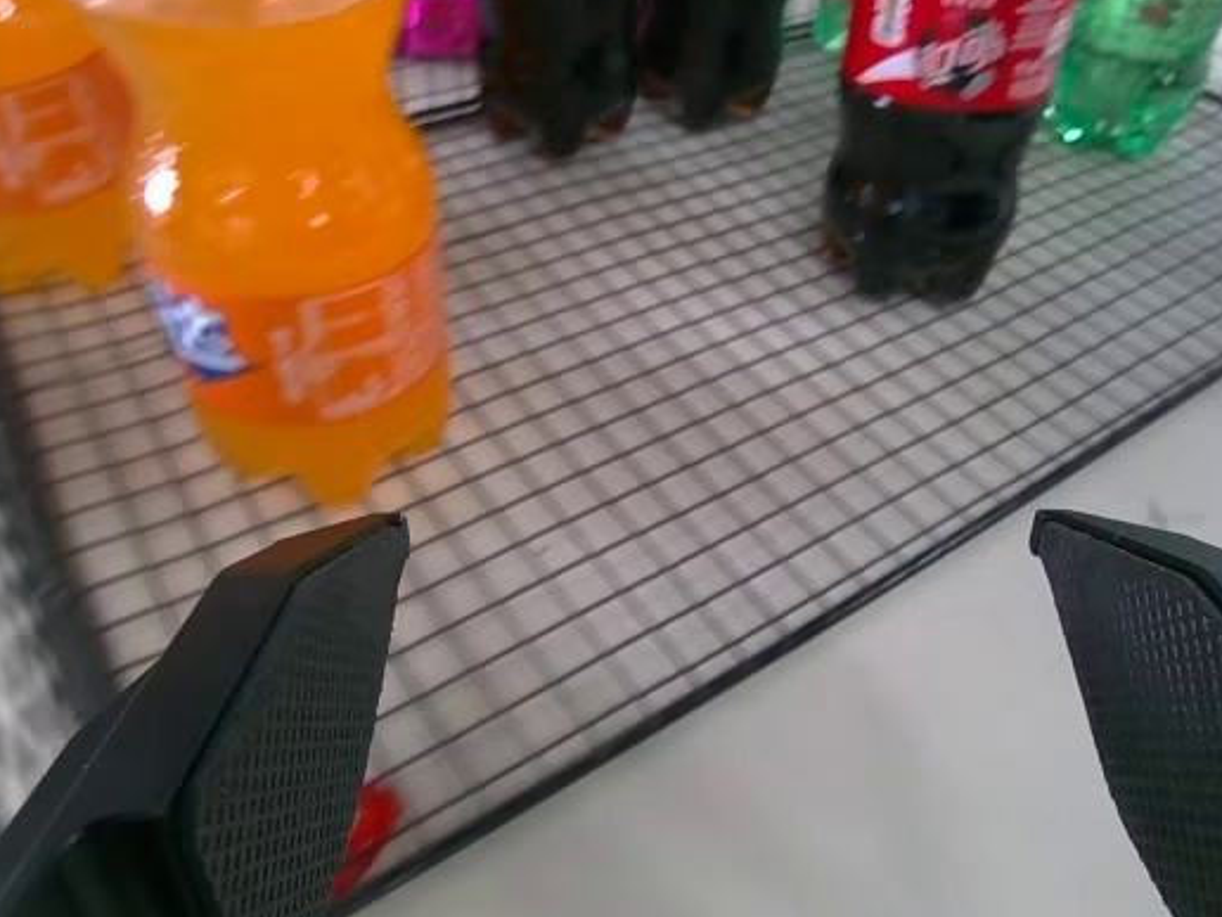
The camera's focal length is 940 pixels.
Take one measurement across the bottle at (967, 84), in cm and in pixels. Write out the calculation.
Real span ≈ 5.5 cm
Endpoints: (844, 63), (1045, 98)
Span in pixels = √((1045 - 844)² + (98 - 63)²) = 204 px
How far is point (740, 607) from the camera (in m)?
0.22
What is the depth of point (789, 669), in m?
0.20
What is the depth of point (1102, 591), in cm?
9.0
